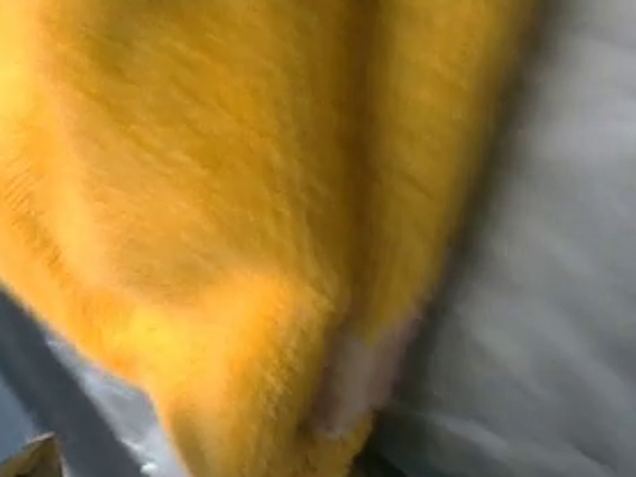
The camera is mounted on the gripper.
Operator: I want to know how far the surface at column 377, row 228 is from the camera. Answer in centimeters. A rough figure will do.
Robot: It's about 10cm away.
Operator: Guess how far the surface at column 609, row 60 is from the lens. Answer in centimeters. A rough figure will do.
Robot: It's 7cm away.
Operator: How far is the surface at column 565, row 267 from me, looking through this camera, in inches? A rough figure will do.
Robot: That's 3in.
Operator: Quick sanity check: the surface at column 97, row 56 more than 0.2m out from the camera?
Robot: no
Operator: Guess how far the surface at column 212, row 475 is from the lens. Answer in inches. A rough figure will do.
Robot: That's 5in.
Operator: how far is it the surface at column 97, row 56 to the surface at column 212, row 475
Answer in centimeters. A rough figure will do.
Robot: Somewhere around 6cm.
